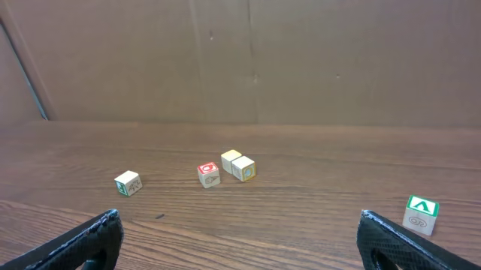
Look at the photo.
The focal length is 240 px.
1. The block at (422, 207) sideways from the fingers: how far?
From here, 22.2 cm to the right.
2. If the end effector travels 21 cm straight along where it's pointed, does it stop short of the block at (422, 207)? True or false?
false
